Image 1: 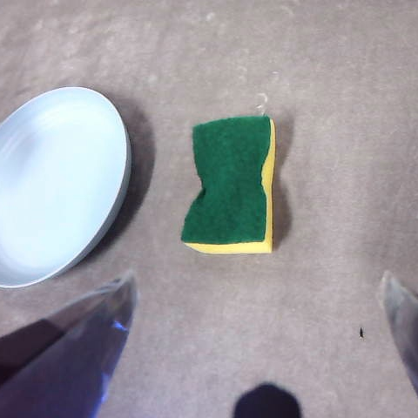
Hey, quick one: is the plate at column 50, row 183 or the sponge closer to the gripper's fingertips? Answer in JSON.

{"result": "sponge"}

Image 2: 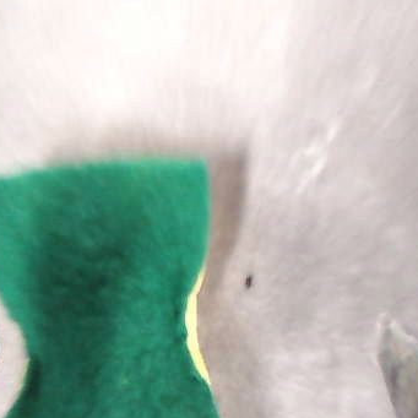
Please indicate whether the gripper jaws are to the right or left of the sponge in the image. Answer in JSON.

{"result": "right"}

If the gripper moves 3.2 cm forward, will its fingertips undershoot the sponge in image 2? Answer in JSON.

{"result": false}

